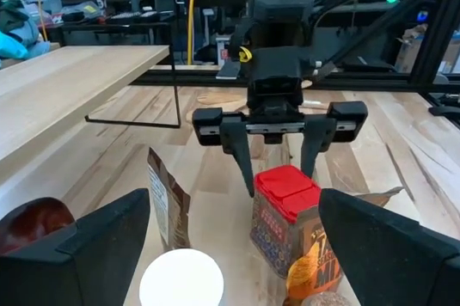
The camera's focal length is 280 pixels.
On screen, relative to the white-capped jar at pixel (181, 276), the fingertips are higher.
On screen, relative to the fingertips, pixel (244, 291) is lower.
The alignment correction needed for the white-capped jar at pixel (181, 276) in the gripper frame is 2.1 cm left and 5.6 cm down.
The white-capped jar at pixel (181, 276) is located 6.4 cm from the end effector's fingertips.
